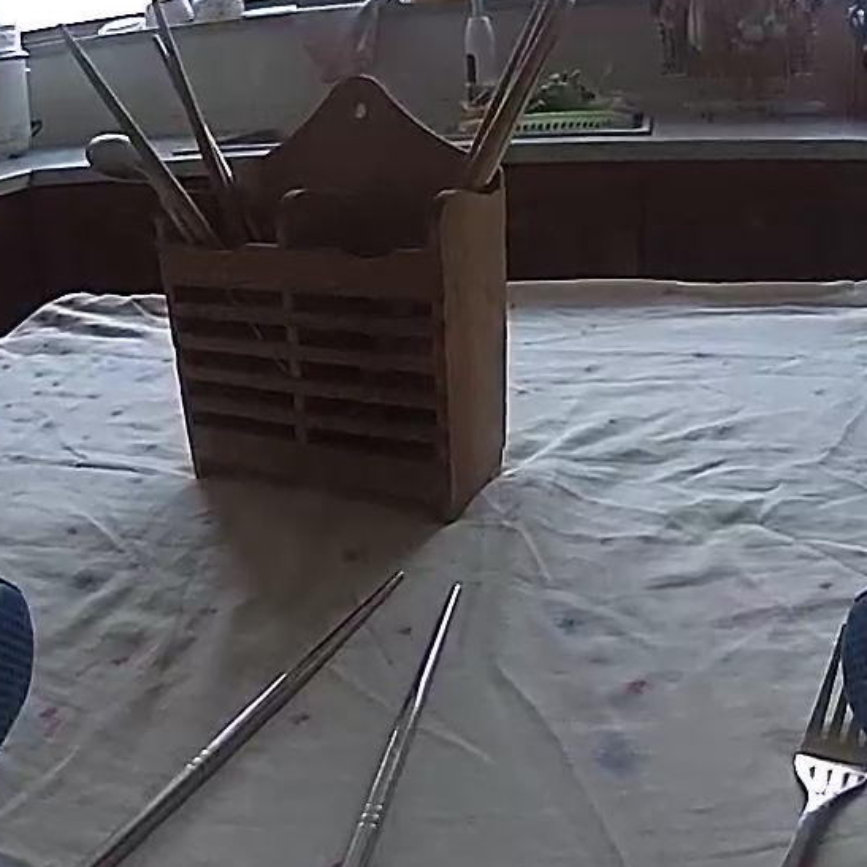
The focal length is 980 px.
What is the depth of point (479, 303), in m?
0.42
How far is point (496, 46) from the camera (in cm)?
187.8
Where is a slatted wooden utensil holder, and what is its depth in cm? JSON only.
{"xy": [335, 351], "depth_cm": 41.8}
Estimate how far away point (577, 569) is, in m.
0.36
